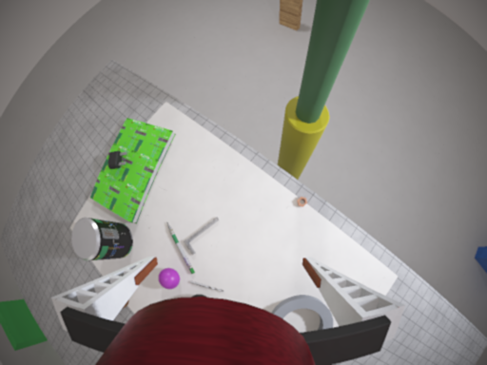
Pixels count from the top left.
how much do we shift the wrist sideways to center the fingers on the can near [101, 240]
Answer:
My estimate is 21.7 cm left.
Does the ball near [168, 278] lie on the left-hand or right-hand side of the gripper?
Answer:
Left, judging by the image.
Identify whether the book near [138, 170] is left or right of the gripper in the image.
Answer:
left
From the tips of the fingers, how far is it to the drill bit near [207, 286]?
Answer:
Distance is 25.8 cm.
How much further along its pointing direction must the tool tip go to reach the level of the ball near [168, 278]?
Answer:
Around 18.8 cm to go.
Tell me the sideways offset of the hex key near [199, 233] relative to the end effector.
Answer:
About 6.7 cm left.
